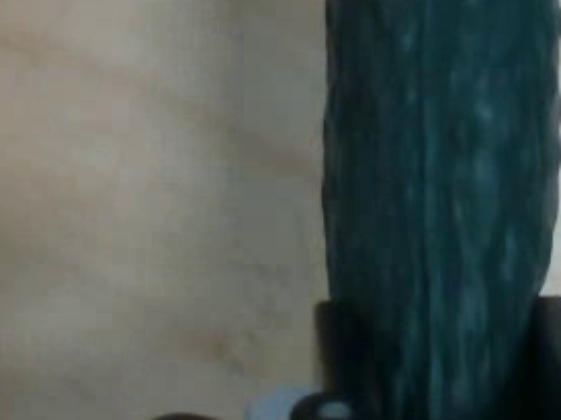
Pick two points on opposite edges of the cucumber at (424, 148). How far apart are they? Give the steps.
True size ≈ 3.5 cm
Endpoints: (324, 148), (559, 148)
Size in the image = 559 - 324 = 235 px
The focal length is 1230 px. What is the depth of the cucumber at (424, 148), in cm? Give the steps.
Depth = focal length × true size / size in the image = 1230 × 3.5 / 235 = 18.3 cm
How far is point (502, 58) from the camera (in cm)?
17.7
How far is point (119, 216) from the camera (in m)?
0.269
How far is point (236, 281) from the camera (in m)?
0.267
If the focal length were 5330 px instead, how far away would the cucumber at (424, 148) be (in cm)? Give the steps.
Depth = focal length × true size / size in the image = 5330 × 3.5 / 235 = 79.4 cm
